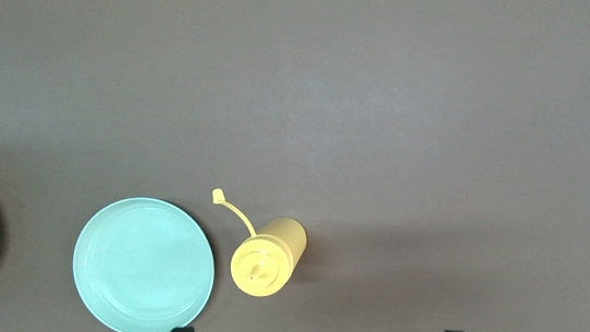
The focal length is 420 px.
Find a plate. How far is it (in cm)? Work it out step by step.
Pixel: (144, 270)
Opposite edges: (73, 267), (213, 267)
Apparent size = 213 − 73 = 140 px
Actual size ≈ 19.7 cm
Distance from the camera = focal length × actual size / apparent size = 420 × 19.7 / 140 = 59.1 cm
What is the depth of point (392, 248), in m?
0.597
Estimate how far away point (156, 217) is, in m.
0.593
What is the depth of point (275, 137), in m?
0.591
